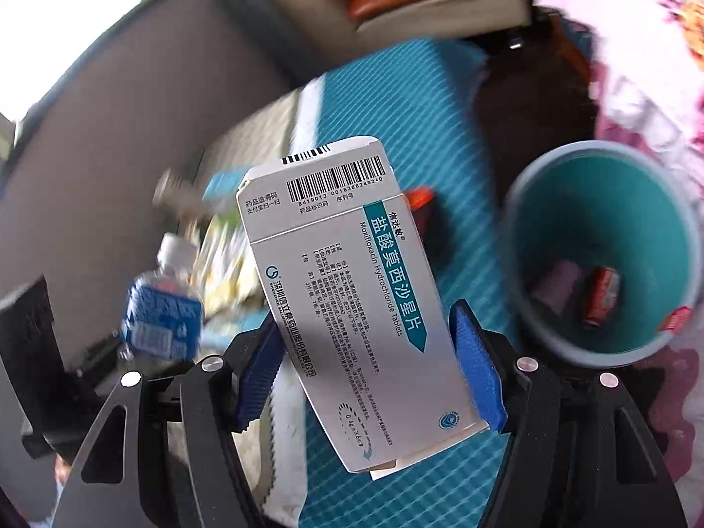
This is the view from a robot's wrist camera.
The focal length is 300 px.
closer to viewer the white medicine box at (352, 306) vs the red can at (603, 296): The white medicine box.
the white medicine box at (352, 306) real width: 6 cm.
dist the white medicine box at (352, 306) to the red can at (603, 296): 42 cm.
